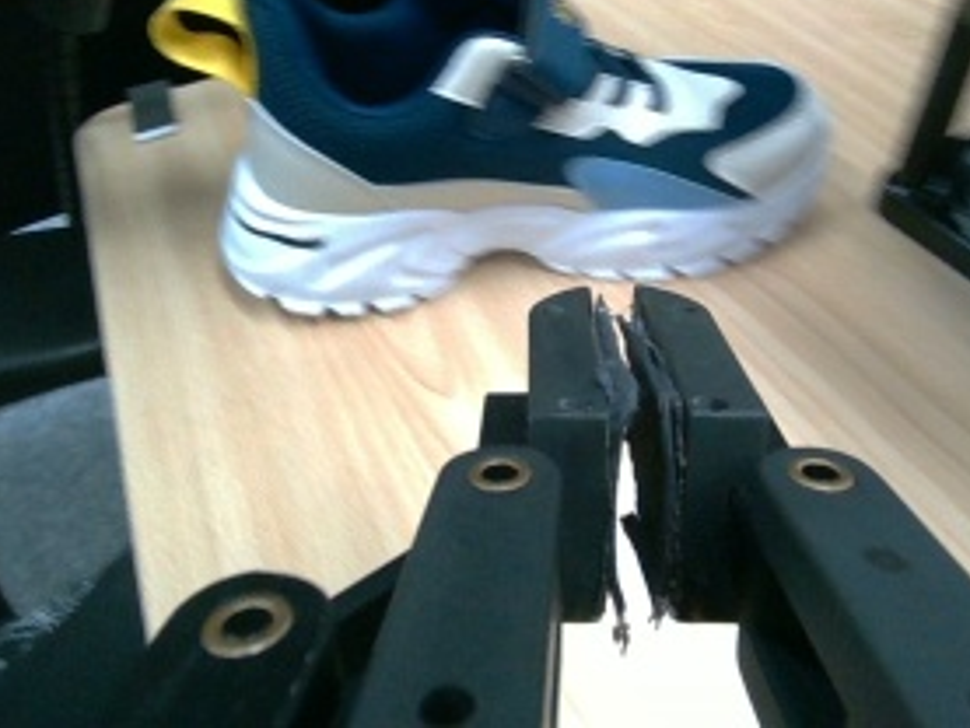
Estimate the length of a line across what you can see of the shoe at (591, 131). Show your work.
Physical size ≈ 20.2 cm
Edge pixels: (248, 146), (829, 121)
Apparent size = sqrt((829 - 248)^2 + (146 - 121)^2) = 582 px
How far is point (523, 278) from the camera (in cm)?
28.2
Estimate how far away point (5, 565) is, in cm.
91.3
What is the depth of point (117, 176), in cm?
34.4
